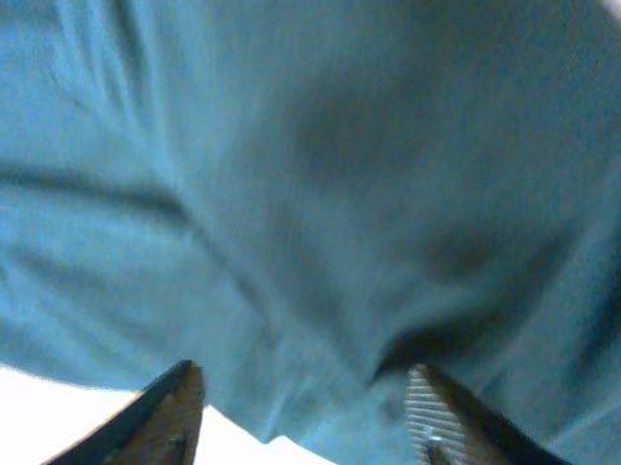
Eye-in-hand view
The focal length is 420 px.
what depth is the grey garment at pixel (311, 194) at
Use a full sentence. The camera sees the grey garment at pixel (311, 194) at a depth of 16.7cm.
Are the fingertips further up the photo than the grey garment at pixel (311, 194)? No.
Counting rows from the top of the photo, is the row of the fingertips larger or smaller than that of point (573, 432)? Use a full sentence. The row number is smaller for the fingertips.
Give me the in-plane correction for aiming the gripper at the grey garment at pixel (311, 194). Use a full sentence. The lateral and vertical move bringing the gripper in line with the grey garment at pixel (311, 194) is 0.2cm to the right and 1.5cm up.
